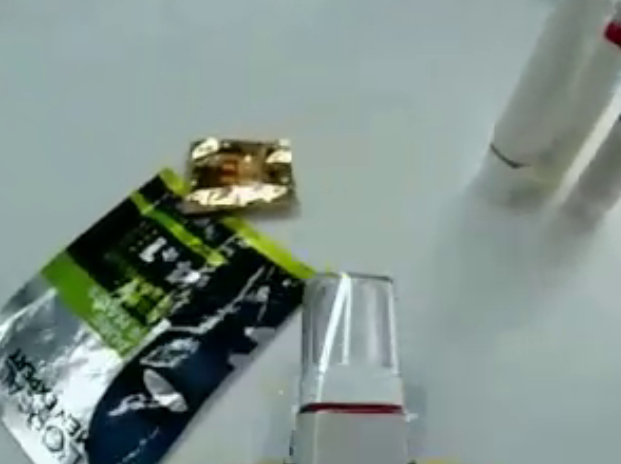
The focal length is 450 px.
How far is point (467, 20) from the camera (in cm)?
46.1
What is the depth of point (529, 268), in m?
0.247
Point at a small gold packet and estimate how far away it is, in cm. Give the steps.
Location: (233, 171)
Edge pixels: (189, 175), (292, 175)
Size in pixels = 292 - 189 = 103 px
Physical size ~ 6.2 cm
Depth = focal length * physical size / size in pixels = 450 * 6.2 / 103 = 27.1 cm
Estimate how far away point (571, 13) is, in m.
0.164
